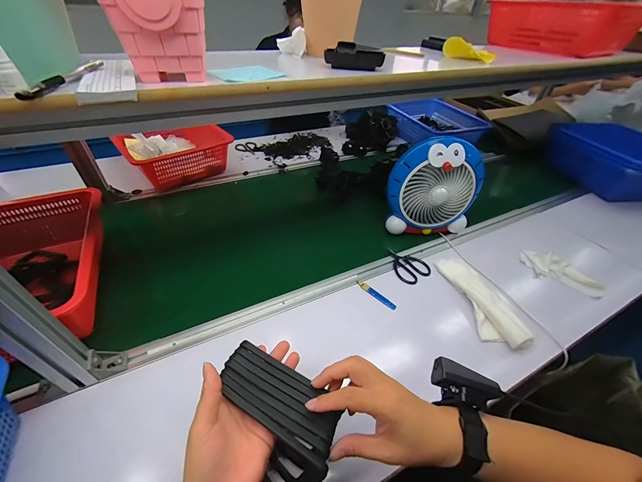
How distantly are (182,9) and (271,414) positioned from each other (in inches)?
18.95

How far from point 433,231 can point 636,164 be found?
2.127ft

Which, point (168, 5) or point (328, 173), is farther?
point (328, 173)

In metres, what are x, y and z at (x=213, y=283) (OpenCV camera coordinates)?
(-0.417, 0.164, 1.075)

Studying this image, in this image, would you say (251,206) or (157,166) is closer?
(157,166)

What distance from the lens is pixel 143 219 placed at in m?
0.899

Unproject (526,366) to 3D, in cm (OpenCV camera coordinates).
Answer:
(38.3, 23.4, 51.7)

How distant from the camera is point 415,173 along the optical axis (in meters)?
0.647

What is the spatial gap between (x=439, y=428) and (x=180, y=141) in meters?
1.167

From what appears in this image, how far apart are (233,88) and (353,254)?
802mm

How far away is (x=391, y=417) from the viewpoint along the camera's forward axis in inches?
10.67

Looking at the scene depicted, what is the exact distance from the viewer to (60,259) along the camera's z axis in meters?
0.616

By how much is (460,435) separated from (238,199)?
91.9 centimetres

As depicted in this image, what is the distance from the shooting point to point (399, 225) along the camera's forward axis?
2.404 feet

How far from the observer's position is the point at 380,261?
0.676 meters

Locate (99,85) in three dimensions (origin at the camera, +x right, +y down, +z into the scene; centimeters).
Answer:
(-26.9, -19.0, 33.7)

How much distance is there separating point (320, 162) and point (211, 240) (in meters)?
0.501

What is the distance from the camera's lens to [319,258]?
1.137 metres

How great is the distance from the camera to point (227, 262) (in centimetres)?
108.7

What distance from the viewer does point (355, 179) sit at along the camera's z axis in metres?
0.934

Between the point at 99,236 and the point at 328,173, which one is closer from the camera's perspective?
the point at 99,236

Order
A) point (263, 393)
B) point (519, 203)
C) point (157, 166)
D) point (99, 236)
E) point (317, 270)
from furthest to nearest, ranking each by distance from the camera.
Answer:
1. point (519, 203)
2. point (317, 270)
3. point (157, 166)
4. point (99, 236)
5. point (263, 393)

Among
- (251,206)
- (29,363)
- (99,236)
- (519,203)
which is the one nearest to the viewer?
(29,363)
